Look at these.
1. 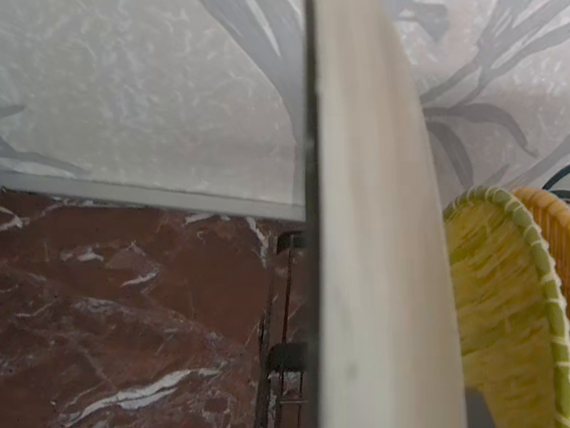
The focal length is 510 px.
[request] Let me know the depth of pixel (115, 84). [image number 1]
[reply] 22 inches.
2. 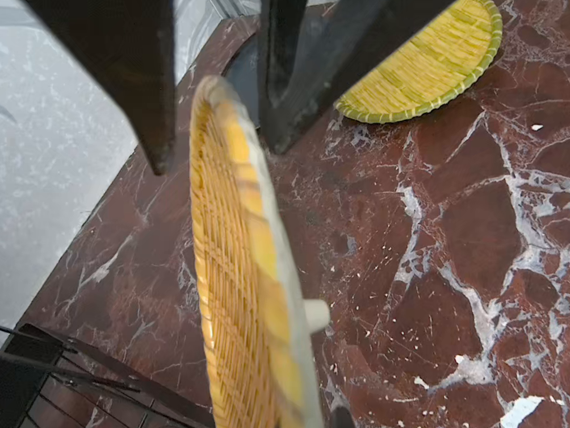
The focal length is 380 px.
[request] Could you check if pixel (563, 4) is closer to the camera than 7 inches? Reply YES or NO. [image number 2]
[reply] NO.
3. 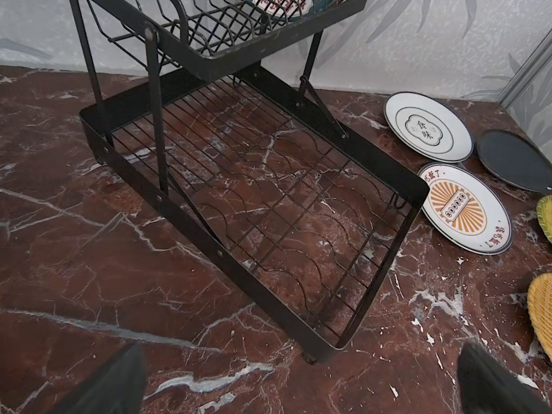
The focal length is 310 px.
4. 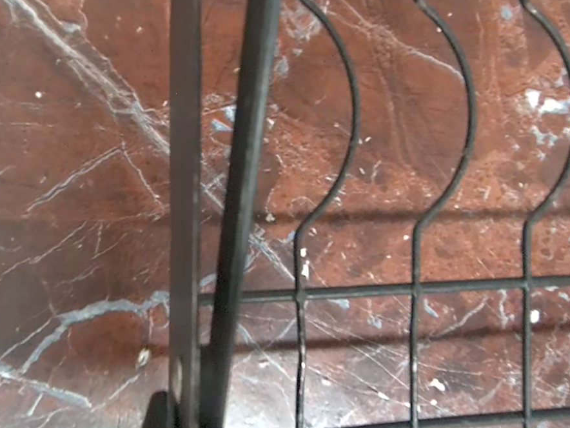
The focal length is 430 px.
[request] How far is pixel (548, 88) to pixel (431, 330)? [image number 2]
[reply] 9 inches.
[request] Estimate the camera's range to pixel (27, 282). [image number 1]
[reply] 24 inches.
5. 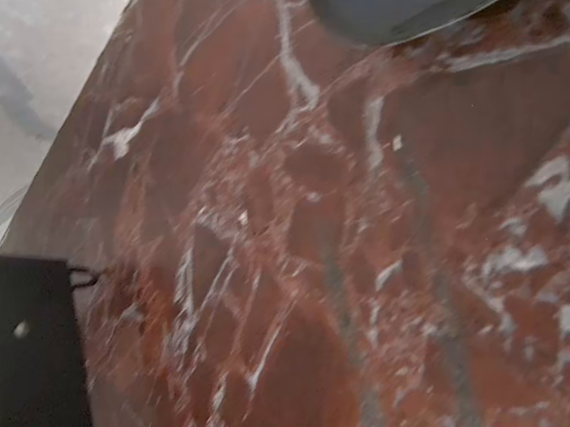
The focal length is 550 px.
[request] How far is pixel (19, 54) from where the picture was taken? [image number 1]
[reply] 22 inches.
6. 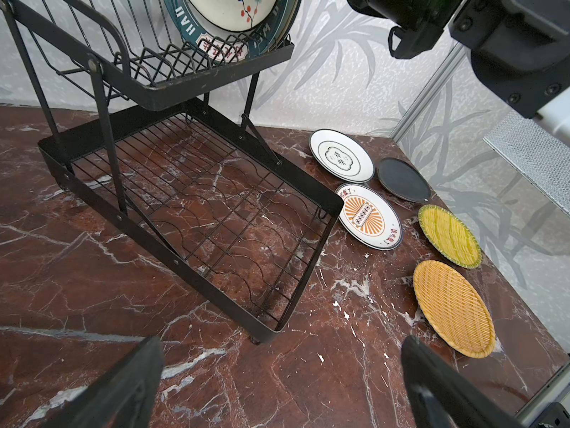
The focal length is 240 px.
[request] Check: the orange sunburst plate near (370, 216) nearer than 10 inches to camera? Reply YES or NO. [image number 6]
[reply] NO.
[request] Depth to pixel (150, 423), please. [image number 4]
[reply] 3 inches.
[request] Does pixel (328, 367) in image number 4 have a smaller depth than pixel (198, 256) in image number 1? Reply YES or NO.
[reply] YES.
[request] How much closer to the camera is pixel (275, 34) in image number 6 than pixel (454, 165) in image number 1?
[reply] 12 inches.
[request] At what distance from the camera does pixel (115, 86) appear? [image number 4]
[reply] 5 inches.
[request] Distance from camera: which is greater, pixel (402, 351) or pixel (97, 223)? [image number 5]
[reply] Pixel (97, 223).
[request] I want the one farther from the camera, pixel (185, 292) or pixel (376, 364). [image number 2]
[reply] Pixel (185, 292).
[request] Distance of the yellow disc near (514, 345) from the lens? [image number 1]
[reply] 8 inches.
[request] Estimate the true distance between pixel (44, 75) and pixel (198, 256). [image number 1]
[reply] 9 inches.
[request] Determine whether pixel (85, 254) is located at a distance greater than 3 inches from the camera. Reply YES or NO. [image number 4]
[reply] YES.
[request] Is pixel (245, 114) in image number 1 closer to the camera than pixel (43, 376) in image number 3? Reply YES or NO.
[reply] NO.
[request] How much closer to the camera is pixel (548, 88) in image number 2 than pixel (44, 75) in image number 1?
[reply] 11 inches.
